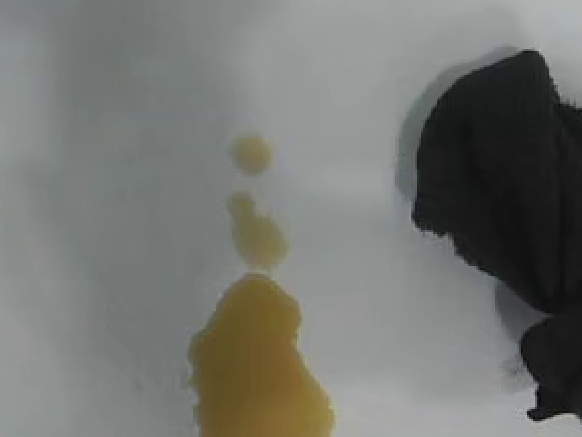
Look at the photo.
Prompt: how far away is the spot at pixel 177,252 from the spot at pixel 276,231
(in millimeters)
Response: Around 30mm.

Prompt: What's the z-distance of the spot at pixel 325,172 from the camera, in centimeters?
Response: Around 27.0cm.

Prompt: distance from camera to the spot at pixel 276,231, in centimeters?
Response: Around 27.4cm.

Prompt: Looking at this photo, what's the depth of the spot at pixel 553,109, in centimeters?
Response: Around 21.9cm.

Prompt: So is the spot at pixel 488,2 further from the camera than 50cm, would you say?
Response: No.

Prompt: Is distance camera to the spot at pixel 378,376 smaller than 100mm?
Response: No.

